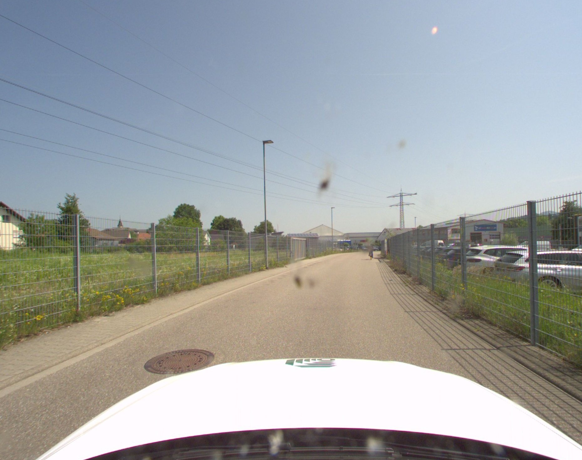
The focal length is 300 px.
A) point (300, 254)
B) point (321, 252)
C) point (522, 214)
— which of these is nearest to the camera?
point (522, 214)

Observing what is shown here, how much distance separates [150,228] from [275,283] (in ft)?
16.5

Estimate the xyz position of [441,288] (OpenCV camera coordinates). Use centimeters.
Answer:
(425, 163, 829)

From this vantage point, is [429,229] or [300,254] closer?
[429,229]

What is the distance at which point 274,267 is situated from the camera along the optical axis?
61.7ft

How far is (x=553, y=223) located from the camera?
380 cm

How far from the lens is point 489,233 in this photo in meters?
5.48

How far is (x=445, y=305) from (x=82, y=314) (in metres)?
7.67

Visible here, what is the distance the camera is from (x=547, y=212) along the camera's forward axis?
3894 millimetres

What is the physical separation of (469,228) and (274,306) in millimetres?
4736

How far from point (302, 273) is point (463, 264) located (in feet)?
31.6

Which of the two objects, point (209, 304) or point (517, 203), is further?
point (209, 304)

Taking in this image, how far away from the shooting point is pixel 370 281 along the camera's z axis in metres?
12.0

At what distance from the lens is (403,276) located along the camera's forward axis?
1324 cm

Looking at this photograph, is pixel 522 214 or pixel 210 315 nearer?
pixel 522 214

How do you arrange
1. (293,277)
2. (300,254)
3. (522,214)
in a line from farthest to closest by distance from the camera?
(300,254) > (293,277) > (522,214)

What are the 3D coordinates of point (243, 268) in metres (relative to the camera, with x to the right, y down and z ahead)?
(-2.37, 1.96, 15.36)

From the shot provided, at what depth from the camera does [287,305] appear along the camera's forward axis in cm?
750

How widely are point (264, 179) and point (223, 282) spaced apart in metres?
8.21

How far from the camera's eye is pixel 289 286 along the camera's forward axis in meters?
11.0

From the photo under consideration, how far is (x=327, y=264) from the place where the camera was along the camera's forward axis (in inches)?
883

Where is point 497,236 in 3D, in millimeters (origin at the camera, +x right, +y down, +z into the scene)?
(3661, 121, 5195)

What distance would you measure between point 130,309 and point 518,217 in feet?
26.1
